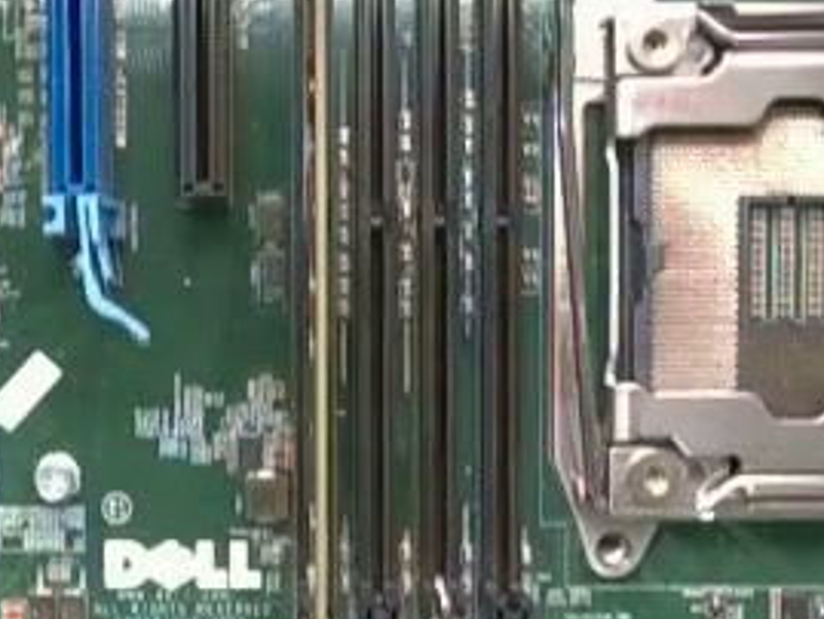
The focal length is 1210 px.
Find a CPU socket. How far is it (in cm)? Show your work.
Position in the image: (788, 249)
Endpoints: (791, 4), (791, 519)
Span in pixels = 519 - 4 = 515 px
True span ~ 8.3 cm
Distance = focal length * true span / span in pixels = 1210 * 8.3 / 515 = 19.5 cm
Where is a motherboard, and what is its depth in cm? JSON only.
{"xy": [393, 182], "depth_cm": 19.9}
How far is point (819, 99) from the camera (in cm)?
19.3
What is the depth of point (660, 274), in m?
0.20
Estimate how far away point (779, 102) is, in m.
0.19
